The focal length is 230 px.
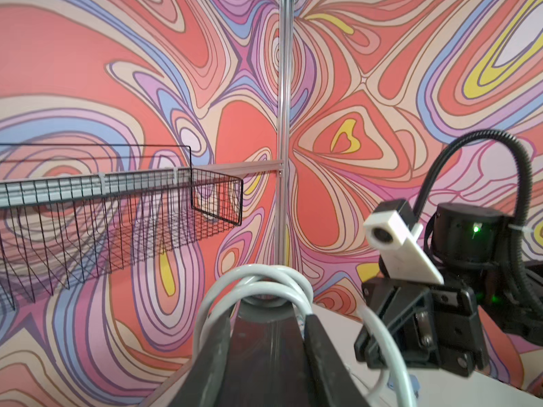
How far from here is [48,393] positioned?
1.226 ft

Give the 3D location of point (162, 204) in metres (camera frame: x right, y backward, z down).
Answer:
(-0.244, -0.511, 0.002)

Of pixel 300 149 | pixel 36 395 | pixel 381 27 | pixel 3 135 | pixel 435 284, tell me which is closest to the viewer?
pixel 435 284

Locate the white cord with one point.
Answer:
(255, 283)

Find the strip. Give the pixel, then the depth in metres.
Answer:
[266,353], 0.081 metres

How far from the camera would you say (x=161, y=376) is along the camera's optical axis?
0.550 metres

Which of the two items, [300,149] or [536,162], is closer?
[536,162]

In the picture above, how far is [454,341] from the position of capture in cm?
21.8

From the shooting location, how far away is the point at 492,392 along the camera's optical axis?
53.8 centimetres

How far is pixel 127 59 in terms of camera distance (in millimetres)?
417

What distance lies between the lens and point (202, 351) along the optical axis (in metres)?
0.073

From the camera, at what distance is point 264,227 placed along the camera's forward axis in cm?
84.1

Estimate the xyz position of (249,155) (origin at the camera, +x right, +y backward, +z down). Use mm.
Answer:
(-71, -724, -142)

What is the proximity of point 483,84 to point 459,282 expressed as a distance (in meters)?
0.530

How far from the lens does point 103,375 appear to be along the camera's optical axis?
44.3 centimetres

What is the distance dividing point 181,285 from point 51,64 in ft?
1.538

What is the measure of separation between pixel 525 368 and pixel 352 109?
0.752 m

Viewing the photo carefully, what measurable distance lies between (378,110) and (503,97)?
25.2 centimetres
